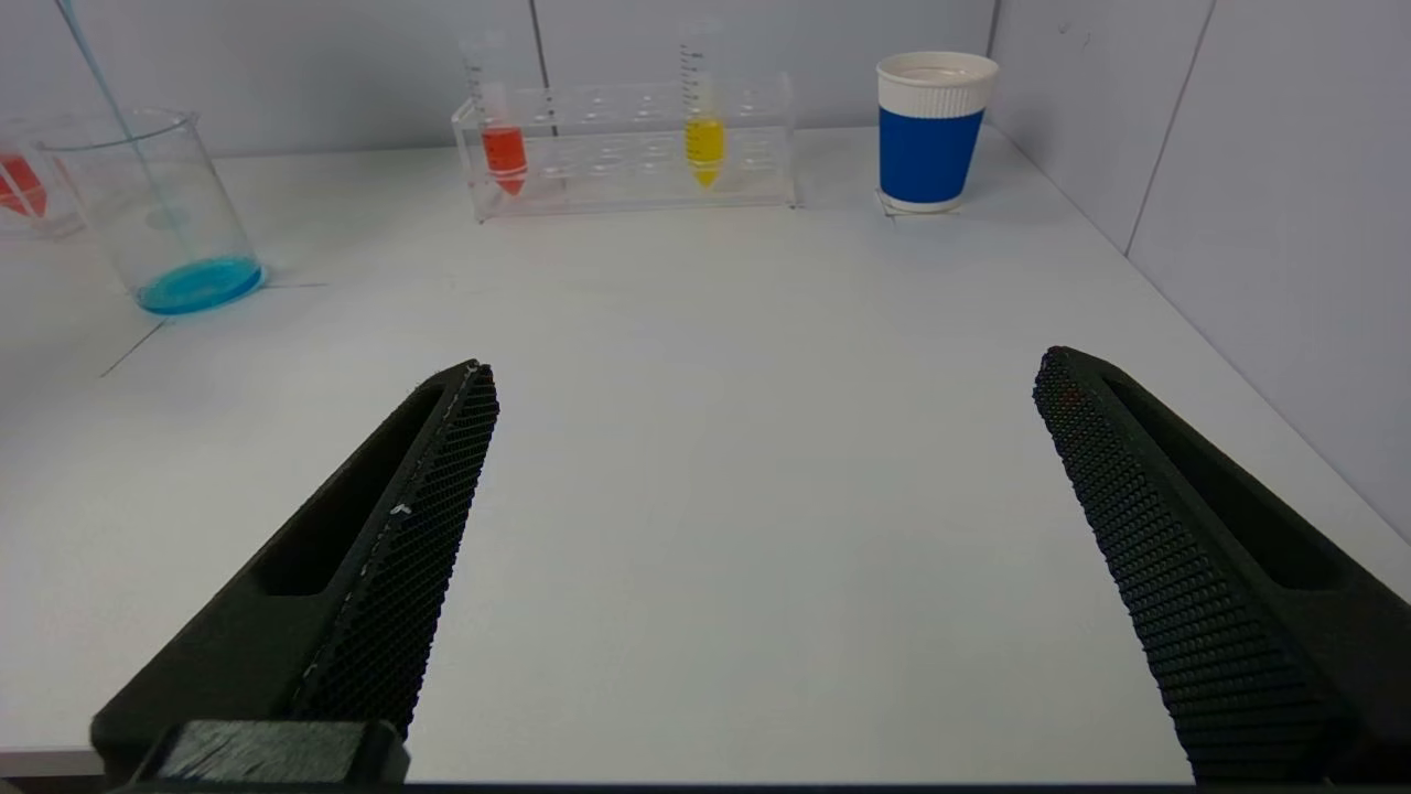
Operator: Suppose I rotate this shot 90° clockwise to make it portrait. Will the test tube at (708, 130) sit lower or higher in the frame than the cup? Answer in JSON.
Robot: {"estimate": "higher"}
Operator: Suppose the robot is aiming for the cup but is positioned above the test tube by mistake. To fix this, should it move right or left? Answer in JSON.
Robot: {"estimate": "right"}
